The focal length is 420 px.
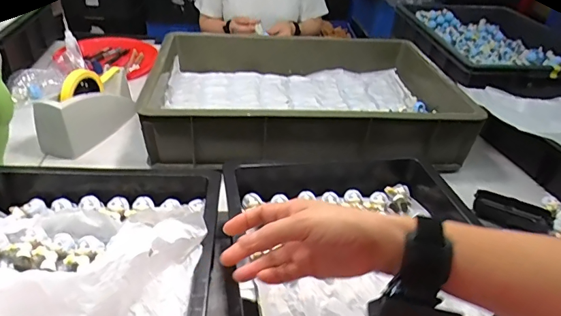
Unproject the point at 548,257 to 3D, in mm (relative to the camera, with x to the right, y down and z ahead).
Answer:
(189, 70, 292)

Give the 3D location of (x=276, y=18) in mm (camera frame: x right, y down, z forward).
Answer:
(-11, -410, 1218)

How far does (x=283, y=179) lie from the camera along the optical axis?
24.25 inches

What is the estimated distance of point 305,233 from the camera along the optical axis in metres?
0.33

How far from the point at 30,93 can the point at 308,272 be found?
756 mm

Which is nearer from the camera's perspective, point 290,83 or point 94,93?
point 94,93

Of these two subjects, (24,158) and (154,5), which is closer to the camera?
(24,158)

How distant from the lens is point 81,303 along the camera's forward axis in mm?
360

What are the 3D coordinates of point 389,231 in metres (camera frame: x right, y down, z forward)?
(0.086, 0.058, 0.325)

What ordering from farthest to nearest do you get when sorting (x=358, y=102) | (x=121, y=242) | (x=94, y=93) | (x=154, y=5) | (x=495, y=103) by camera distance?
1. (x=154, y=5)
2. (x=358, y=102)
3. (x=94, y=93)
4. (x=495, y=103)
5. (x=121, y=242)

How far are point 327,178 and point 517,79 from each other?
38.2 cm

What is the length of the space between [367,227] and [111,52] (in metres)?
0.94

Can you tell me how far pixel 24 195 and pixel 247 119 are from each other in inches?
12.89

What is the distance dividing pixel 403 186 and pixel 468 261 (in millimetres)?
297

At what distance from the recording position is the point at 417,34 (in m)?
0.93

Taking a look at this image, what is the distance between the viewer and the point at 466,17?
0.87 m

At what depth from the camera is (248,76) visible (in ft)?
3.03

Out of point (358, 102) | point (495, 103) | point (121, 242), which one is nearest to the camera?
point (121, 242)

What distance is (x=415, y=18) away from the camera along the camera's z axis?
2.981ft

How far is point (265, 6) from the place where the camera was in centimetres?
122.5

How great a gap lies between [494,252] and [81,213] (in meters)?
0.45

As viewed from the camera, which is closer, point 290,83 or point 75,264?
point 75,264

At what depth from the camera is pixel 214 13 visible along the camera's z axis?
50.33 inches
